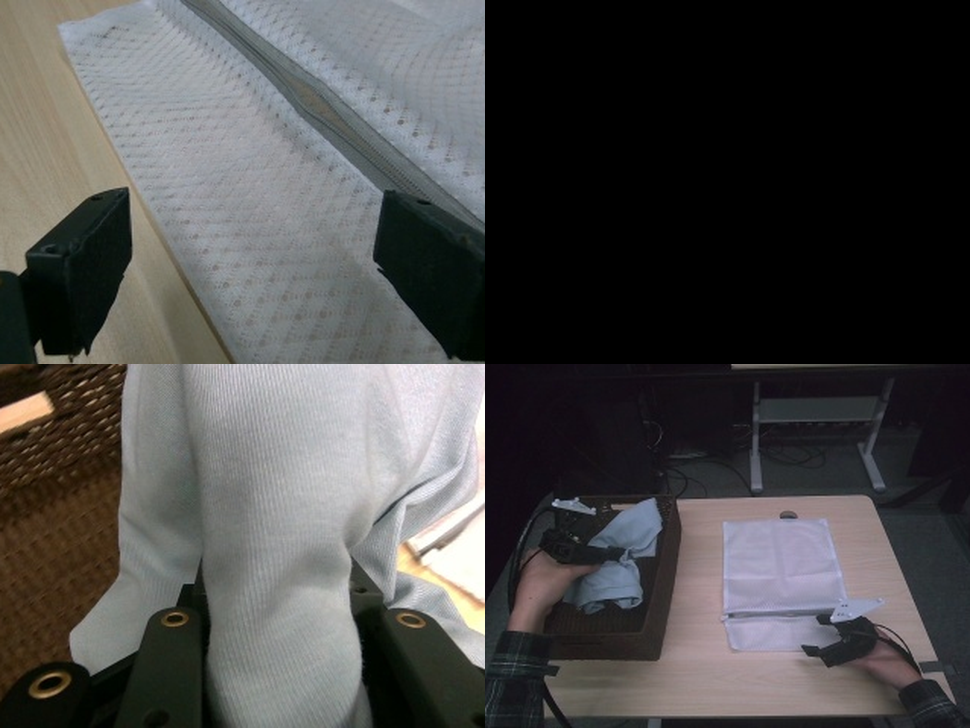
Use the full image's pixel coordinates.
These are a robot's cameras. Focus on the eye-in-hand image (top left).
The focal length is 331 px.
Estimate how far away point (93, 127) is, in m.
0.157
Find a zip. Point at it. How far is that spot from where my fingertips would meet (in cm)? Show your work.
Where the fingertips would meet: pixel (247, 201), depth ≈ 11.2 cm
Zip: pixel (325, 114), depth ≈ 13.6 cm
Forward = object depth - fingertip depth = 13.6 - 11.2 = 2.4 cm
Right of the fingertips ≈ 3.4 cm
Down from the fingertips ≈ -3.4 cm
Total distance = √(forward² + right² + down²) = √(2.4² + 3.4² + (-3.4)²) = 5.4 cm
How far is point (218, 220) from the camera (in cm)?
12.6
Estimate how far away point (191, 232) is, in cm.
12.4
